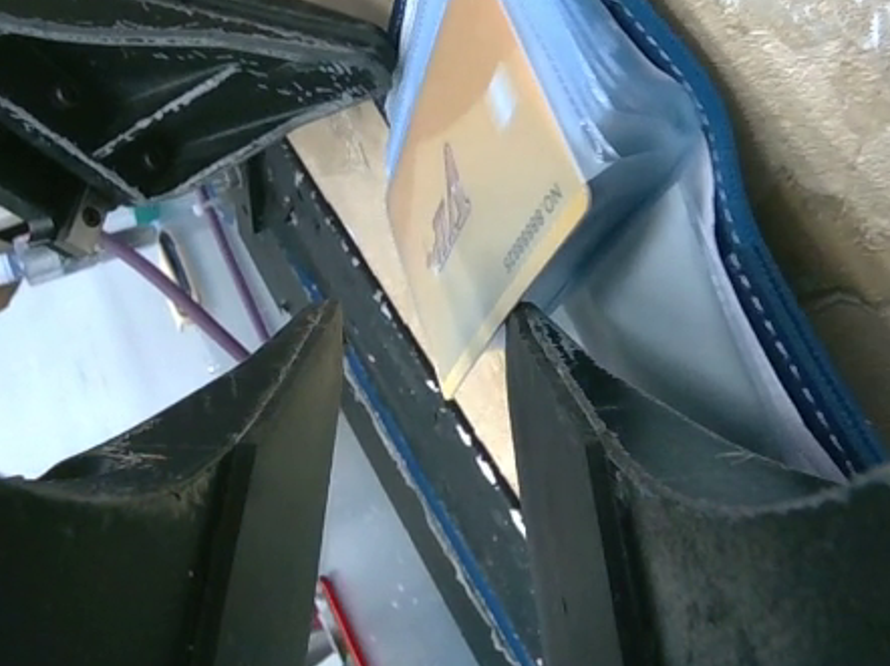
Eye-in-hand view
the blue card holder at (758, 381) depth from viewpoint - 4.2 inches
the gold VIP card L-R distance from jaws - 0.5 inches right
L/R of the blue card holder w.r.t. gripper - right
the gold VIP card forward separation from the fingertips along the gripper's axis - 0.6 inches
